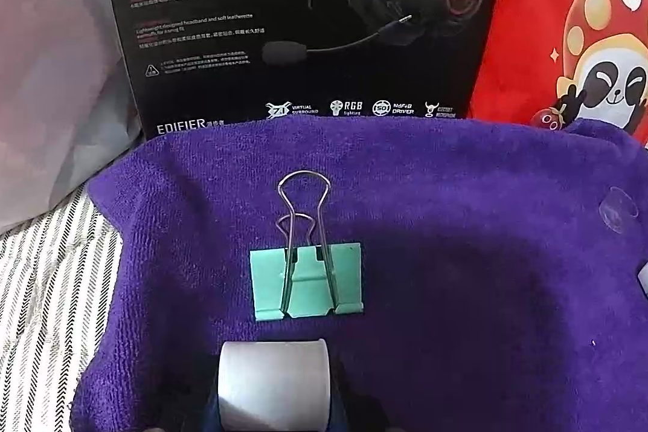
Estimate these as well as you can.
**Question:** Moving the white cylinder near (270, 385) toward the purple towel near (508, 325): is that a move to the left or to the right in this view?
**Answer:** right

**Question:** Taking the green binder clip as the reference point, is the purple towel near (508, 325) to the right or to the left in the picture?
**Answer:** right

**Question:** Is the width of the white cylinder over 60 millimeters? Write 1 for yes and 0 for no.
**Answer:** 0

